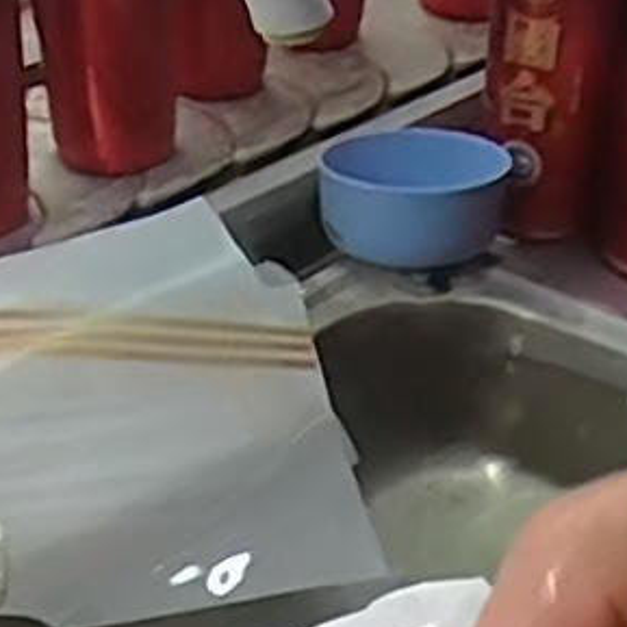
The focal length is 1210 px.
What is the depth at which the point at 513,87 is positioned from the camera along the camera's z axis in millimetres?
701

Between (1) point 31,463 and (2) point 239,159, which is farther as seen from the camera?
(2) point 239,159

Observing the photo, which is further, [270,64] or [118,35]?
[270,64]

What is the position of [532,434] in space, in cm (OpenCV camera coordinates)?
(12.2, 6.8, 68.7)

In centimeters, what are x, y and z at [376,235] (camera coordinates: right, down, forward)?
(3.5, -4.4, 69.6)

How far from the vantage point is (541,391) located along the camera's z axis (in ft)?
2.229

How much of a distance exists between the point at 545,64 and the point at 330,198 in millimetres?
137

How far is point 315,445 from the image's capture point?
631 mm

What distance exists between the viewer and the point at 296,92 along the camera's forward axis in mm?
832

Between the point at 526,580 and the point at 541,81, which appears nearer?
the point at 526,580

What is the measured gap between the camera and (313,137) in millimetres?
769

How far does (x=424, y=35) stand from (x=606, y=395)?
37.5 cm

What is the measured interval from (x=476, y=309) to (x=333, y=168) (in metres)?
0.113

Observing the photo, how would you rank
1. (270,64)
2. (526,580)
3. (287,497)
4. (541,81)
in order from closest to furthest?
(526,580), (287,497), (541,81), (270,64)

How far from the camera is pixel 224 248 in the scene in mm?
670

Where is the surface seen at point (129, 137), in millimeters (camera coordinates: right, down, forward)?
(-110, -104, 722)

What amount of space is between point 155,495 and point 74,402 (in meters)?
0.061

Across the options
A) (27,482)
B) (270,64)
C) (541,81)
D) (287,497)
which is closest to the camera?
(27,482)

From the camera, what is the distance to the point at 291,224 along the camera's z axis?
71.1 cm

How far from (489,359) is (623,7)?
0.200m

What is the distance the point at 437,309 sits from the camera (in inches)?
27.00

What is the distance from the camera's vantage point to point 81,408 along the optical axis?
1.904 feet

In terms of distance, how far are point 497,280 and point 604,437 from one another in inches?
4.26
